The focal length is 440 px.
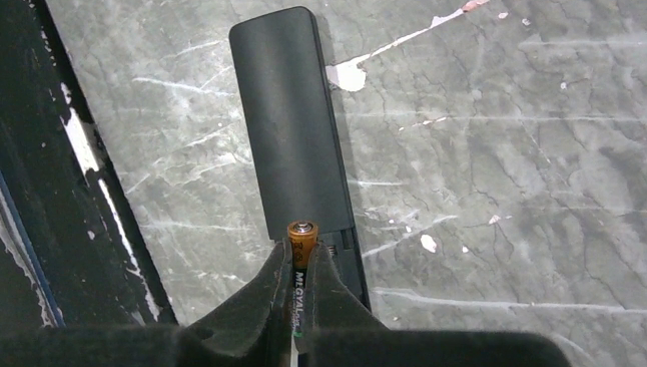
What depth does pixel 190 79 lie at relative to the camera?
20.8 centimetres

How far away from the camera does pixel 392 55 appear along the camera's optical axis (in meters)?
0.185

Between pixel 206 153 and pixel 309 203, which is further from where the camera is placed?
pixel 206 153

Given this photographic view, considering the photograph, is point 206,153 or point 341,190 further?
point 206,153

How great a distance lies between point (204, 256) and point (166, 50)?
0.332 ft

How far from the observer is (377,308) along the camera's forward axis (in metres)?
0.197

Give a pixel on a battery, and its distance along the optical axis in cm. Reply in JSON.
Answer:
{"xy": [303, 233], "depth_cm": 13.8}

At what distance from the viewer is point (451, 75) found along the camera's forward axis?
180 millimetres

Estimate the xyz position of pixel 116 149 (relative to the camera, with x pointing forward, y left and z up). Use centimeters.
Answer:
(22.1, 10.6, 1.7)

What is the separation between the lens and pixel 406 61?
184 millimetres

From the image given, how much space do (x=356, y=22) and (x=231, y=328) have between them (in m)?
0.148

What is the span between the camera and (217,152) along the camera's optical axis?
20.8cm

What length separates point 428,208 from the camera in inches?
7.38

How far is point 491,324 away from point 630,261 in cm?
6.0

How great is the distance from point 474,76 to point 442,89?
1.3 centimetres

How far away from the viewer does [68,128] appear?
0.225 m

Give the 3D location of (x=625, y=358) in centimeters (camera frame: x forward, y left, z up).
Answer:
(17.5, -12.4, -7.2)

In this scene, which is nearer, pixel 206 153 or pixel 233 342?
pixel 233 342
